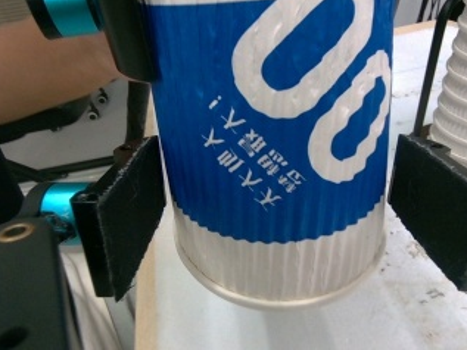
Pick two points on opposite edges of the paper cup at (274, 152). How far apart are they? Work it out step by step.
Physical size ≈ 6.2 cm
Edge pixels: (164, 152), (386, 152)
Size in the image = 386 - 164 = 222 px
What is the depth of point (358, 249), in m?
0.109
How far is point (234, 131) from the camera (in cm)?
8.8
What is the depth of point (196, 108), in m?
0.088
